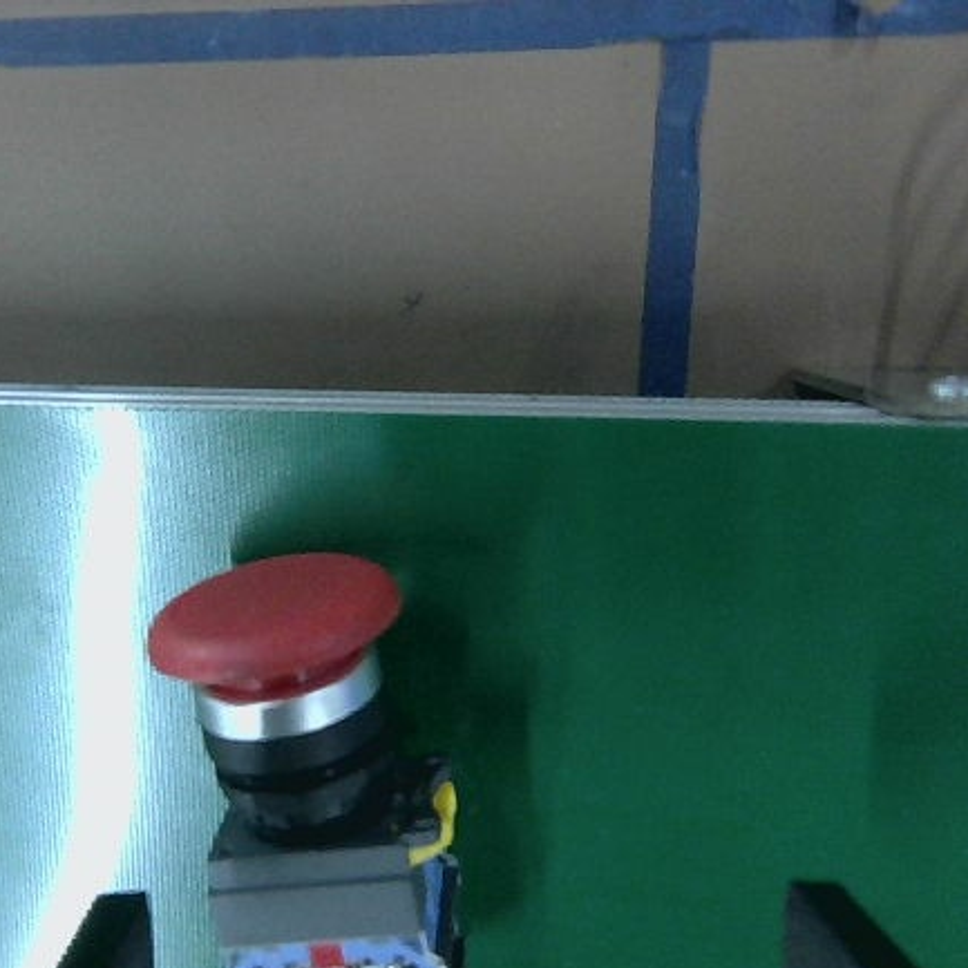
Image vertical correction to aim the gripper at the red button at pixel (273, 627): up
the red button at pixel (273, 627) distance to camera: 6 in
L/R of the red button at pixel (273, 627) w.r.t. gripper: left
